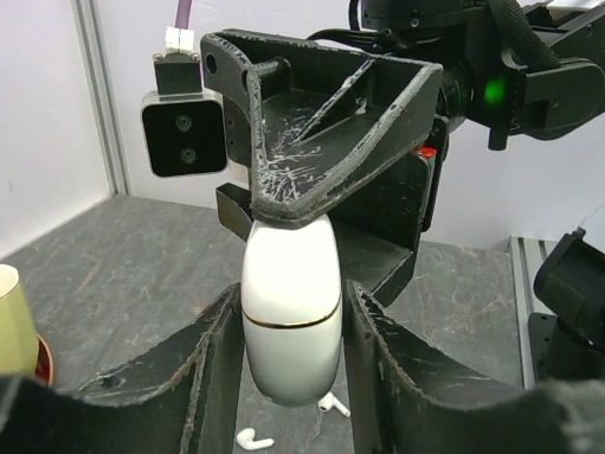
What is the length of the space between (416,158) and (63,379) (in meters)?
0.445

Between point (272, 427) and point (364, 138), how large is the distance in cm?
35.1

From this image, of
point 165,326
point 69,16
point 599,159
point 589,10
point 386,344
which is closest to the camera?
point 386,344

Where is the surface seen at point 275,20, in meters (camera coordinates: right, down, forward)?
(-0.041, -0.308, 0.698)

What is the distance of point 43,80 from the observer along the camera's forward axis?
2.416 ft

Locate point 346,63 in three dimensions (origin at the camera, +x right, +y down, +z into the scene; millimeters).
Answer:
(15, -57, 162)

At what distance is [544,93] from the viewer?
23.5 centimetres

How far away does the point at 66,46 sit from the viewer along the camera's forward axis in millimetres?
768

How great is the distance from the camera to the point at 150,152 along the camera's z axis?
236mm

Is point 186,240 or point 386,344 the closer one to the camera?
point 386,344

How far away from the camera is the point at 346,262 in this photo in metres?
0.175

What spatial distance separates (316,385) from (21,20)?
79.6 centimetres

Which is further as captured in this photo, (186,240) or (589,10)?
(186,240)

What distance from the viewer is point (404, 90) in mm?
152

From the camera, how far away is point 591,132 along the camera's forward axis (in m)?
0.628

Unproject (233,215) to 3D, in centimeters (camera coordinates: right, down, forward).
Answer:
(-3.2, -0.6, 21.9)

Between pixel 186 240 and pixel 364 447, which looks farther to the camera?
pixel 186 240

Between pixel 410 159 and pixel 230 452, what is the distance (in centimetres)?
11.4

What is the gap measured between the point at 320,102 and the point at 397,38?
3.48 inches

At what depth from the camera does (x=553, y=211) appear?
2.261ft

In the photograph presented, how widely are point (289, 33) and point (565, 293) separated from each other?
0.522m

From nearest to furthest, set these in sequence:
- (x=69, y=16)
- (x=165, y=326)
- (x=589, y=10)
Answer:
(x=589, y=10) → (x=165, y=326) → (x=69, y=16)

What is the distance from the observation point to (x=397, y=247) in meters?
0.186
